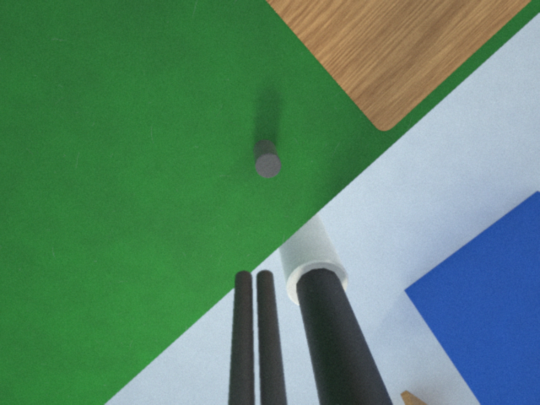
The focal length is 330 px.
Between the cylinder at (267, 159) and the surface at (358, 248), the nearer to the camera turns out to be the cylinder at (267, 159).
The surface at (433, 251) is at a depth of 151.4 cm.
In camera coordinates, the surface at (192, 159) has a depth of 38.5 cm.
